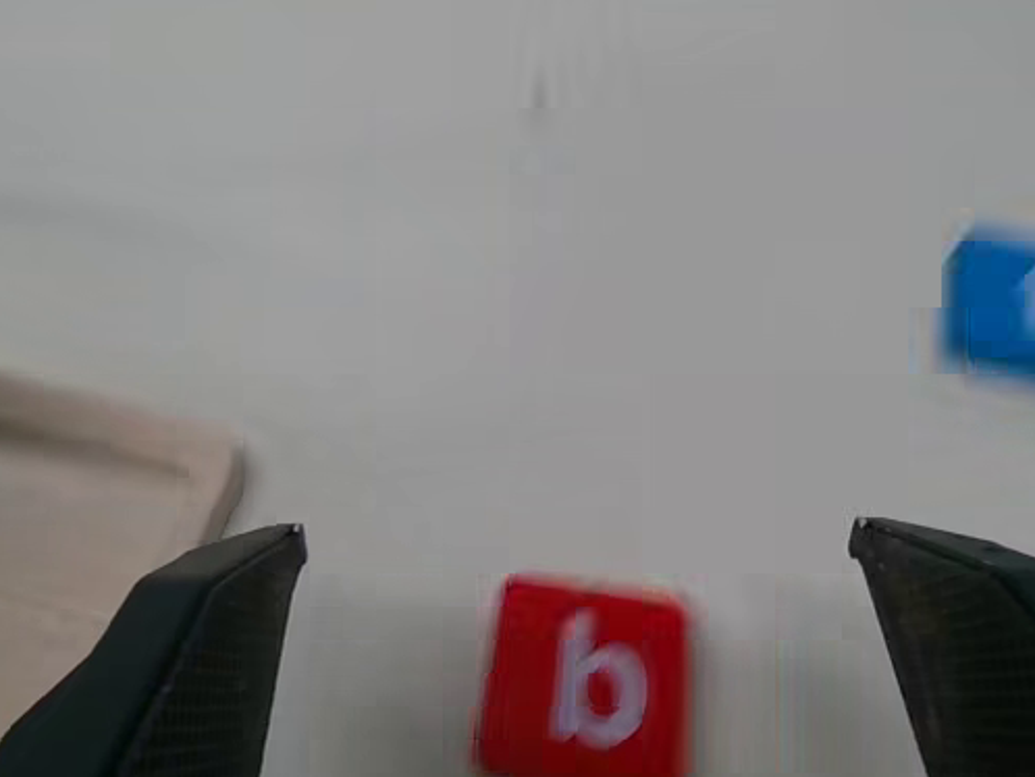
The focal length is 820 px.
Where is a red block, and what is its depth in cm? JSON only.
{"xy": [585, 703], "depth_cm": 12.5}
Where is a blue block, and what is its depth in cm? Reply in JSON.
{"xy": [1029, 306], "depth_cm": 17.4}
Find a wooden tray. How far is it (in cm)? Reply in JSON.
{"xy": [13, 503], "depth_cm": 14.3}
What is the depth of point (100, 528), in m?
0.142
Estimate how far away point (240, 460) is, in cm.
15.0
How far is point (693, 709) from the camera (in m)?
0.134
